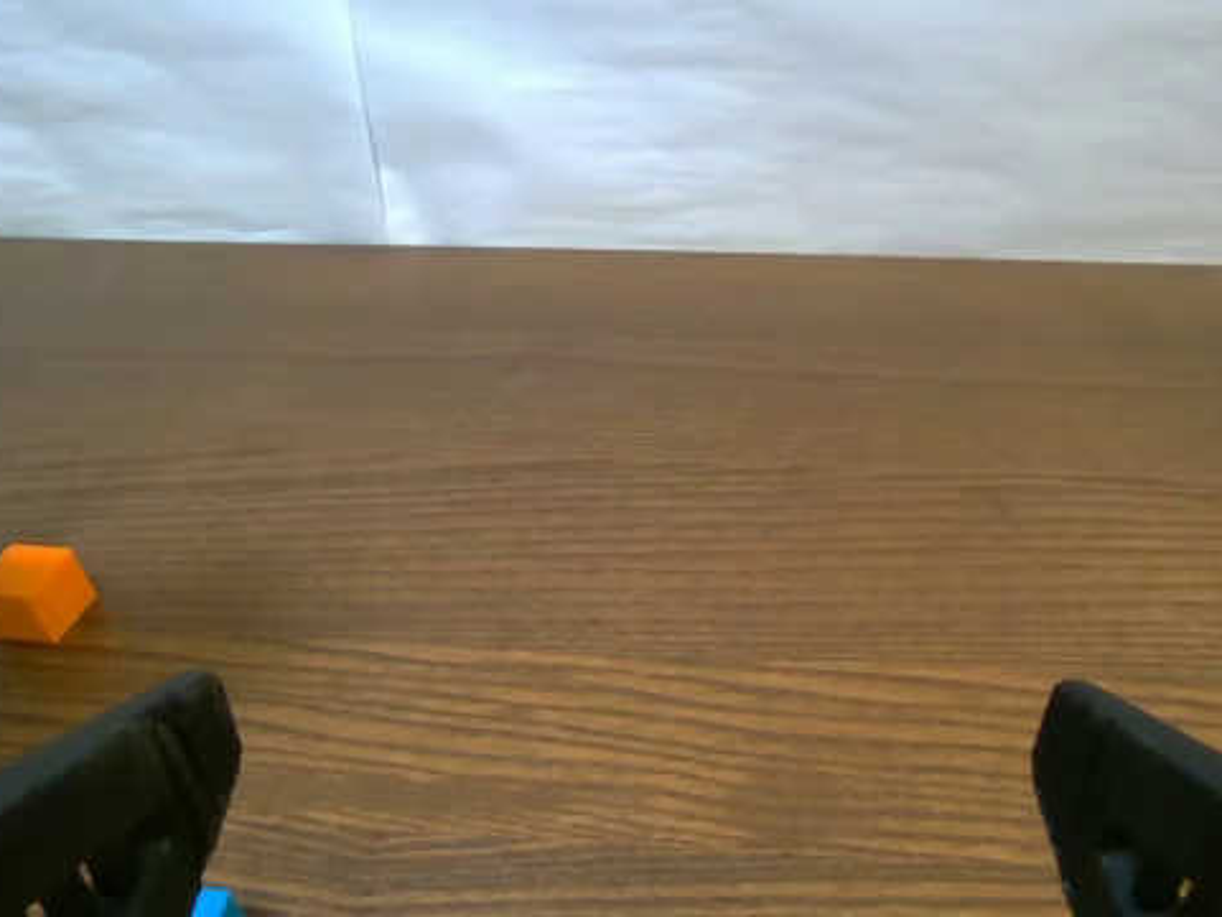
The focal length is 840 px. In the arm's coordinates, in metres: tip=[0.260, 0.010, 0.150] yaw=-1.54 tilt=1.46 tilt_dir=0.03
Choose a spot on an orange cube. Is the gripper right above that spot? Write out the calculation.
Orange cube: pixel (31, 594)
Where the gripper would land: below the image
Error right in the image ≈ -0.226 m
Error up in the image ≈ 0.157 m
Image right, in the arm's axes = (cos(yaw), sin(yaw)) = (cos(-1.54), sin(-1.54)) = (0.031, -1.000)
Image up, in the arm's axes = (-sin(yaw), cos(yaw)) = (1.000, 0.031)
Move = error right · image right + error up · image up = -0.226 · (0.031, -1.000) + 0.157 · (1.000, 0.031) = (0.150, 0.231) m
Target = tip + move = (0.260, 0.010) + (0.150, 0.231) = (0.410, 0.241) m
Length of the move = √(0.150² + 0.231²) = 0.275 m
Lined up (within 0.02 m)? 0.275 ≥ 0.02, so no
